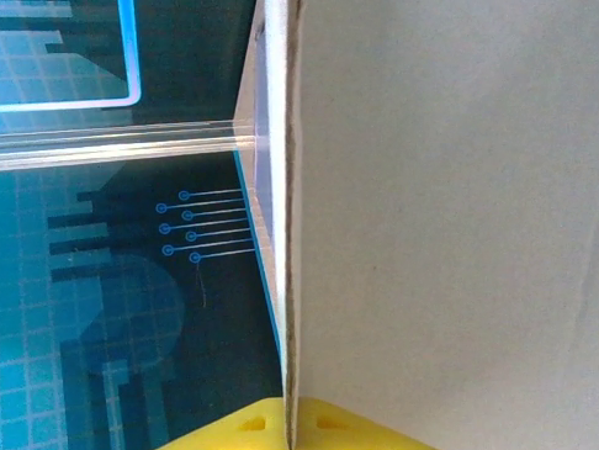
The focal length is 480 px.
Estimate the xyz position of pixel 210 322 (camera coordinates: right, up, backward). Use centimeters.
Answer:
(-13.5, -14.7, -72.0)

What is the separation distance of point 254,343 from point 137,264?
0.707 feet

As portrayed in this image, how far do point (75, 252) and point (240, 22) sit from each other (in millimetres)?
408

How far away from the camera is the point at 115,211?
754 mm

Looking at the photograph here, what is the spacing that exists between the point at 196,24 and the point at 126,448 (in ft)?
1.86

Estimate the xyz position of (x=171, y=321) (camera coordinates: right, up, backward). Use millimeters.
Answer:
(-190, -143, -706)

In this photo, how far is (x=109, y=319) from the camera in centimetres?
68.5

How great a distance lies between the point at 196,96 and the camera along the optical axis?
0.75 metres

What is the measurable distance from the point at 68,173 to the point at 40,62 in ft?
0.63

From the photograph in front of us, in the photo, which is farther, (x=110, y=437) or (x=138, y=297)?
(x=138, y=297)

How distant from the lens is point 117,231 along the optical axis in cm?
74.2

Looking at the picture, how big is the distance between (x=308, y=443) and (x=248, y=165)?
2.339ft

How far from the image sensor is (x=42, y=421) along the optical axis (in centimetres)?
61.1

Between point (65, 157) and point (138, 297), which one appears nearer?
point (138, 297)

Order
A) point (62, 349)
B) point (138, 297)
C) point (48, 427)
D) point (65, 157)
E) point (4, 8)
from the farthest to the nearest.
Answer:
point (65, 157)
point (138, 297)
point (62, 349)
point (48, 427)
point (4, 8)

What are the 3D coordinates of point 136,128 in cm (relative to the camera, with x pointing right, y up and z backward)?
(-26.6, 15.6, -78.4)

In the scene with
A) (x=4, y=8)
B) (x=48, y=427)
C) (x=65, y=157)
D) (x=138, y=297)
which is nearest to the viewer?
(x=4, y=8)

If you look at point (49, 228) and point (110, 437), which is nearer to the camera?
point (110, 437)

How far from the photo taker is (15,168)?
29.17 inches

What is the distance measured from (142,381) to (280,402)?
2.117 ft

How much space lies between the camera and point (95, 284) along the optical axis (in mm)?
701

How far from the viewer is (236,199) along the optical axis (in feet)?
2.68

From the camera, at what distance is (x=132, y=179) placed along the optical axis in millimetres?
785
